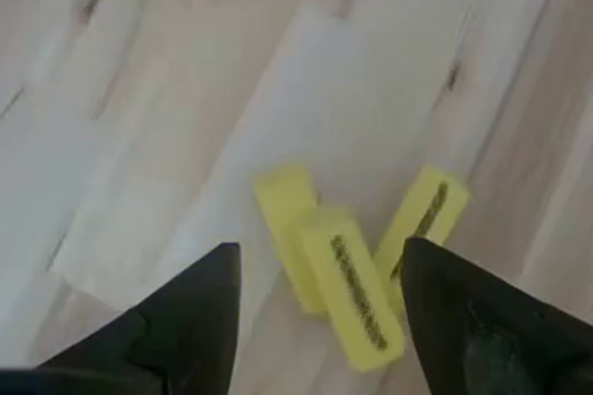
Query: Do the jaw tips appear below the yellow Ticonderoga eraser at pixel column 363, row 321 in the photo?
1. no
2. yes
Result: 1
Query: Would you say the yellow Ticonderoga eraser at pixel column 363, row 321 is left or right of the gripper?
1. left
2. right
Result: 2
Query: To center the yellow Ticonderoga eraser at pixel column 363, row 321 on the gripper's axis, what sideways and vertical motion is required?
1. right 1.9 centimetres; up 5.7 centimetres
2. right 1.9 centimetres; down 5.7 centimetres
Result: 2
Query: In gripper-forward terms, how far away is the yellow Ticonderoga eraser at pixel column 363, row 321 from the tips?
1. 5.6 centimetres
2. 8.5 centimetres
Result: 1
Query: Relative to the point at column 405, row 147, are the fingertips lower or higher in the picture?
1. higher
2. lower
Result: 2
